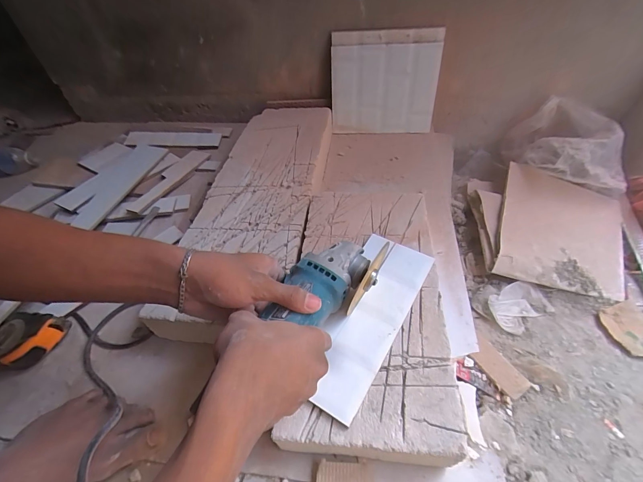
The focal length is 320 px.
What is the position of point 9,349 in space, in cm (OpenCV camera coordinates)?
(-43.5, 15.1, 44.2)

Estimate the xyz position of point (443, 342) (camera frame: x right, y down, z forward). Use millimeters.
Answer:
(146, 122, 380)

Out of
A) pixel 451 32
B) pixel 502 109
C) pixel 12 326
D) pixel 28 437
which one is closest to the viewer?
pixel 28 437

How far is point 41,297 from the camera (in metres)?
0.305

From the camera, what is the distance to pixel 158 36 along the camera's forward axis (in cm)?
78.5

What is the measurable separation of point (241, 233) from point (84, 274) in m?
0.253

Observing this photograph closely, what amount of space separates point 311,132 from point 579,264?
638 millimetres

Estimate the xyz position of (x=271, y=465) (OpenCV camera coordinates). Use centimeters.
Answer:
(-5.9, 26.1, 36.9)

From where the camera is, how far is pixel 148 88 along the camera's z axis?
0.868 meters

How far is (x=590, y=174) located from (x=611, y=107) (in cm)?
23.0

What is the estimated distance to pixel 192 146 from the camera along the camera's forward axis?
0.823 meters

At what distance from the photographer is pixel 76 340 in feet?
1.622

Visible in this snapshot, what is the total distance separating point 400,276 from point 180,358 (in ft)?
1.107

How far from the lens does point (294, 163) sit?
0.636 m

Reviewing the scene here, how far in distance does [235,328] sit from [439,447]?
0.232 meters

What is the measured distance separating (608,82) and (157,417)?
112.1cm

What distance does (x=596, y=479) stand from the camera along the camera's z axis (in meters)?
0.452

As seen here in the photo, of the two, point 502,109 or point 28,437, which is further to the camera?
point 502,109

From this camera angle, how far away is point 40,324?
0.456 metres

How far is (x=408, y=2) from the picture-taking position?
641 millimetres

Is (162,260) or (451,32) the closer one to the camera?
(162,260)

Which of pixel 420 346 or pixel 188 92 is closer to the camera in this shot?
pixel 420 346

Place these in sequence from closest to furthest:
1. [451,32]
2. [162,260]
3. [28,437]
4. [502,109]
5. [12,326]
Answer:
[162,260], [28,437], [12,326], [451,32], [502,109]
